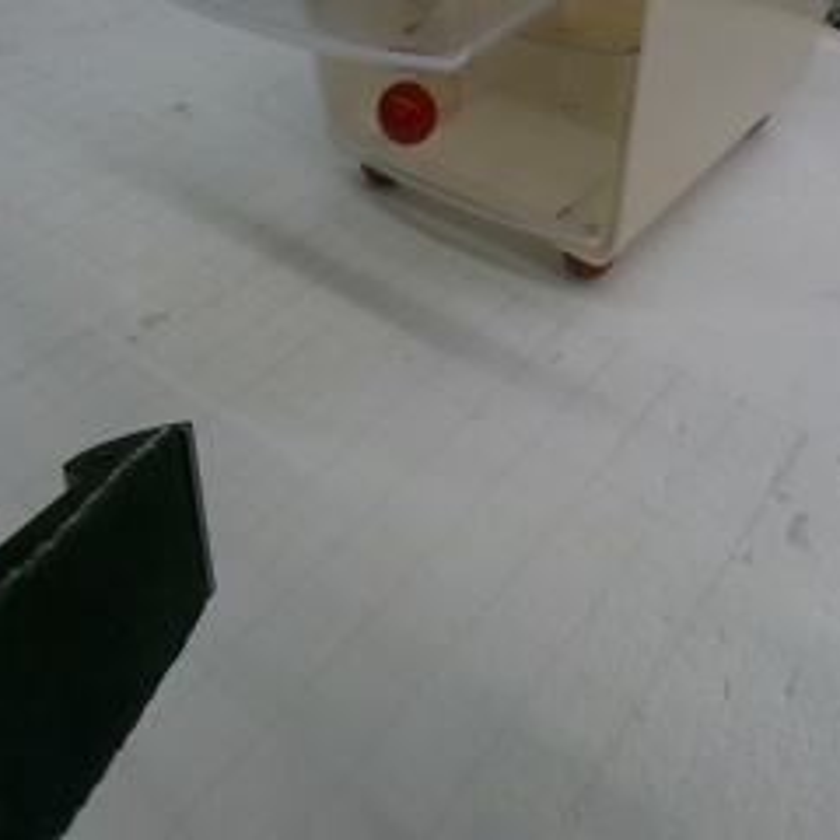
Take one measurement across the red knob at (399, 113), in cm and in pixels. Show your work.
Actual span: about 1.6 cm
Edge pixels: (379, 113), (435, 113)
Span in the image = 435 - 379 = 56 px
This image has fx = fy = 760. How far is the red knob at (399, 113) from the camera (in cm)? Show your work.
Depth = focal length * actual span / span in the image = 760 * 1.6 / 56 = 21.7 cm
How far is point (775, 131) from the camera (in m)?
0.318
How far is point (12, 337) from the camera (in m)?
0.234
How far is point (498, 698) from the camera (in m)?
0.159
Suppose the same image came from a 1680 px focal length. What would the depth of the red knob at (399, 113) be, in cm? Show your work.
Depth = focal length * actual span / span in the image = 1680 * 1.6 / 56 = 48.0 cm
